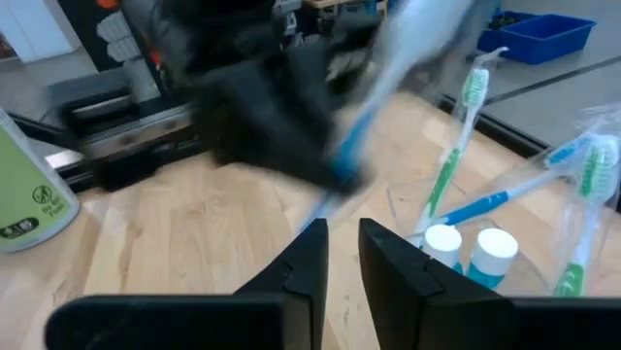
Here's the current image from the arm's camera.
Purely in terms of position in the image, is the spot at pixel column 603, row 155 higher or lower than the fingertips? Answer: The spot at pixel column 603, row 155 is higher in the image.
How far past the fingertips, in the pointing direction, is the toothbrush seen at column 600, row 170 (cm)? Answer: Approx. 3.7 cm.
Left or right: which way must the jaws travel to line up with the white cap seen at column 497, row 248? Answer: Right, that's it.
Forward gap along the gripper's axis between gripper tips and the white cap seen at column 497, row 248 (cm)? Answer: 6.5 cm in the pointing direction.
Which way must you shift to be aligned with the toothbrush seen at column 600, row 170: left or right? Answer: From what I can see, right.
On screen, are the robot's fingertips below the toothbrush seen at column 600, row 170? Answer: Yes.
